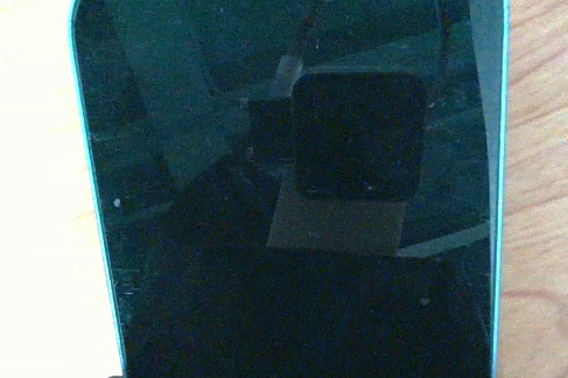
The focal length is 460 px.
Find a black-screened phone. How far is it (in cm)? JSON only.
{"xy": [294, 201], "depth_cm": 7.8}
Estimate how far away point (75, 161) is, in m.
0.106
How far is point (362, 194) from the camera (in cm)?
7.8
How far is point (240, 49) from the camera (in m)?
0.074
